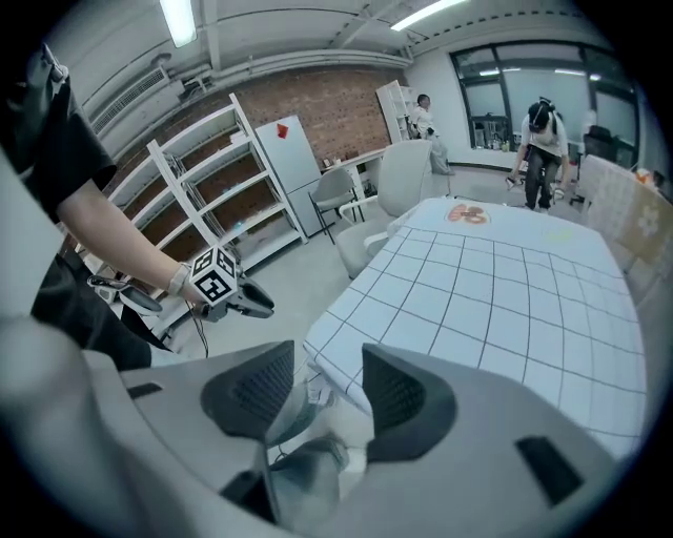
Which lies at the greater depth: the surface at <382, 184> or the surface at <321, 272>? The surface at <321, 272>
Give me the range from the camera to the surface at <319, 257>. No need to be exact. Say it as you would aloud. Six feet
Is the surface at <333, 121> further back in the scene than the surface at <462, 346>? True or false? True
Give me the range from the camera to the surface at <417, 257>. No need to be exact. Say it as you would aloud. One foot
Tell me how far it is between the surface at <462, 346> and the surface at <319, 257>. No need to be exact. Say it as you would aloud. Five feet
